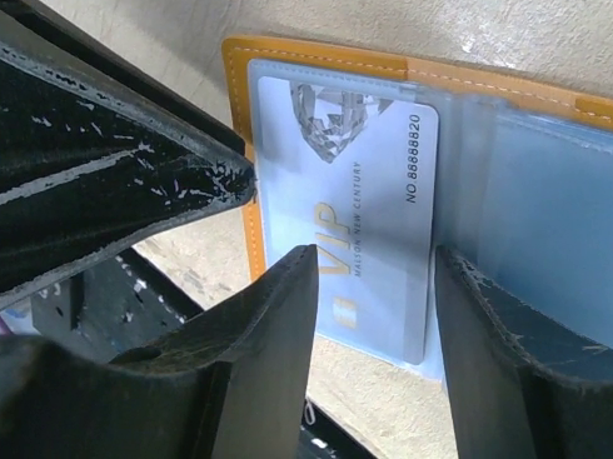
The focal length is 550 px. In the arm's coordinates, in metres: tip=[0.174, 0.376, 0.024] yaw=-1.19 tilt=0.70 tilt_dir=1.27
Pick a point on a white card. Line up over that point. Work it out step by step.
White card: pixel (343, 139)
Spot straight below the gripper: (388, 251)
Offset right in the image ≈ -0.014 m
Offset up in the image ≈ 0.030 m
Image right, in the arm's axes = (cos(yaw), sin(yaw)) = (cos(-1.19), sin(-1.19)) = (0.372, -0.928)
Image up, in the arm's axes = (-sin(yaw), cos(yaw)) = (0.928, 0.372)
Move = offset right * image right + offset up * image up = -0.014 * (0.372, -0.928) + 0.030 * (0.928, 0.372) = (0.023, 0.024) m
Goal = tip + move = (0.174, 0.376) + (0.023, 0.024) = (0.197, 0.400) m
Distance to move = sqrt(0.023^2 + 0.024^2) = 0.033 m
Lined up before the move (within 0.02 m)? 0.033 >= 0.02, so no
